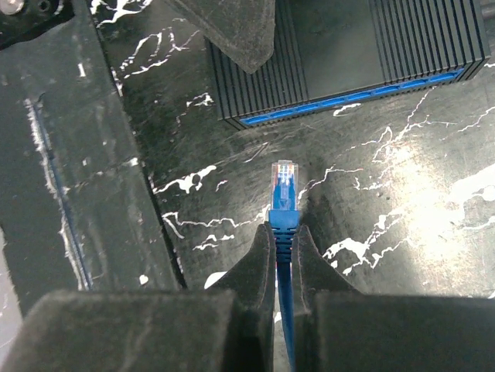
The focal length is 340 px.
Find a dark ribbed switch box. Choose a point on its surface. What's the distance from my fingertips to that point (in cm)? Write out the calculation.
Where the fingertips would meet: at (272, 229), depth ≈ 14.9 cm
Dark ribbed switch box: at (363, 50), depth ≈ 16.9 cm
Forward = object depth − fingertip depth = 16.9 − 14.9 = 2.0 cm
Right of the fingertips ≈ 4.5 cm
Down from the fingertips ≈ -8.8 cm
Distance = √(forward² + right² + down²) = √(2.0² + 4.5² + (-8.8)²) = 10.1 cm
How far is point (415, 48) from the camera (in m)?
0.16
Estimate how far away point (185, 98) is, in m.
0.21
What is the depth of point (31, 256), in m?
0.23
